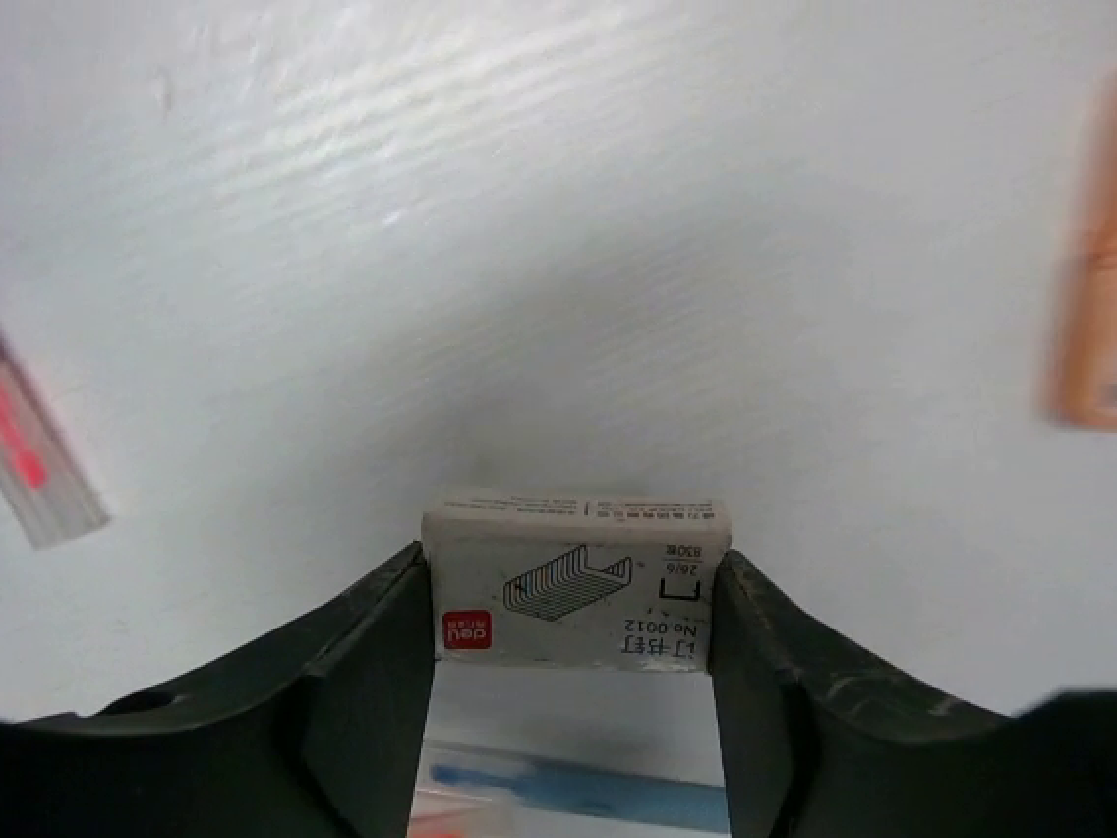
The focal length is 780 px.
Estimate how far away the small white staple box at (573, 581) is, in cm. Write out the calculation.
Real size ≈ 3.1 cm
Edges: (570, 665), (577, 496)
Size in the image = sqrt((577 - 570)^2 + (665 - 496)^2) = 169 px
Distance from the camera = focal length * real size / size in the image = 780 * 3.1 / 169 = 14.3 cm
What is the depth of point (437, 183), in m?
0.17
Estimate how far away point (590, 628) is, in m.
0.14
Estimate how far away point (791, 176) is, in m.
0.18
